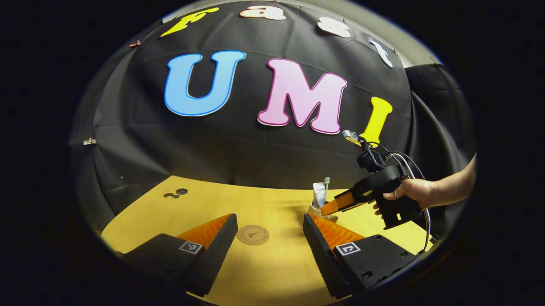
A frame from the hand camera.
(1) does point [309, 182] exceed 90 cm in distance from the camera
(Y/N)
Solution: N
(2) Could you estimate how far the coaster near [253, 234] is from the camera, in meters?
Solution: It's 0.309 m away.
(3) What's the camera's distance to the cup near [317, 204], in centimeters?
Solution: 36.5 cm.
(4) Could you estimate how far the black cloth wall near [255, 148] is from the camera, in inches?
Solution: I'd estimate 20.7 in.
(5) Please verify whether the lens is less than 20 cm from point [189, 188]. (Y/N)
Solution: N
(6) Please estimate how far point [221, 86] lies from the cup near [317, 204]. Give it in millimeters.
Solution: Roughly 537 mm in a straight line.
